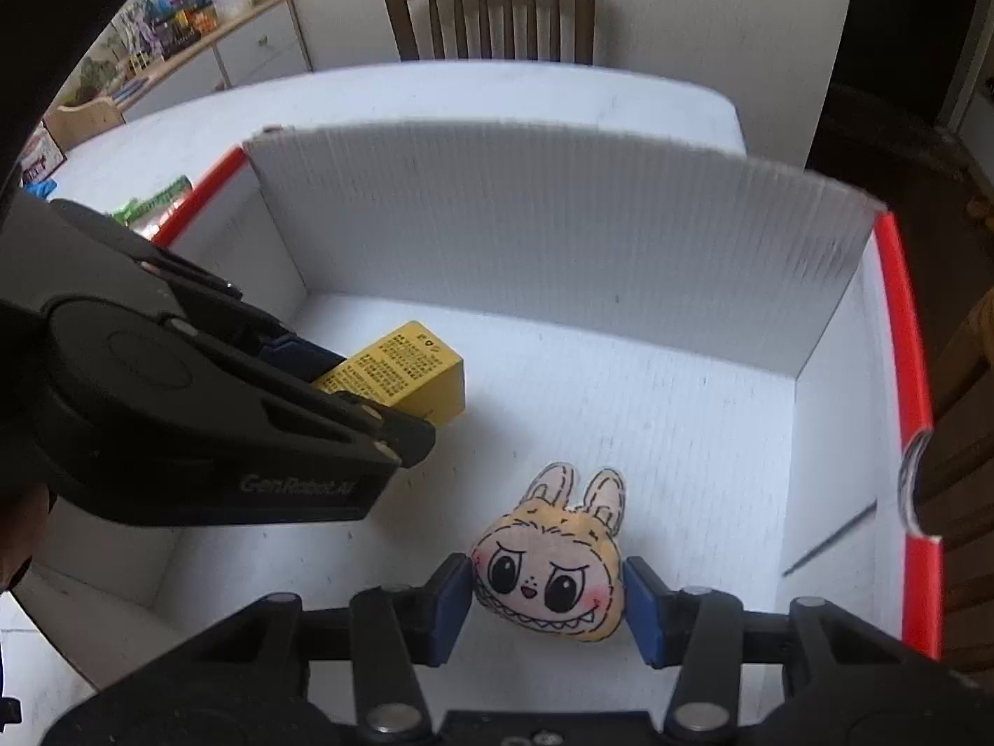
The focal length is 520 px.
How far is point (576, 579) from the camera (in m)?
0.132
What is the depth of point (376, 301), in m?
0.265
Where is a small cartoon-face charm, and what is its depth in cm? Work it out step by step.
Location: (546, 563)
Endpoints: (472, 551), (618, 552)
Size in the image = sqrt((618 - 472)^2 + (552 - 551)^2) = 146 px
True size ≈ 4.0 cm
Distance from the camera = focal length * true size / size in the image = 520 * 4.0 / 146 = 14.2 cm
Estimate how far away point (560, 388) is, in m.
0.235
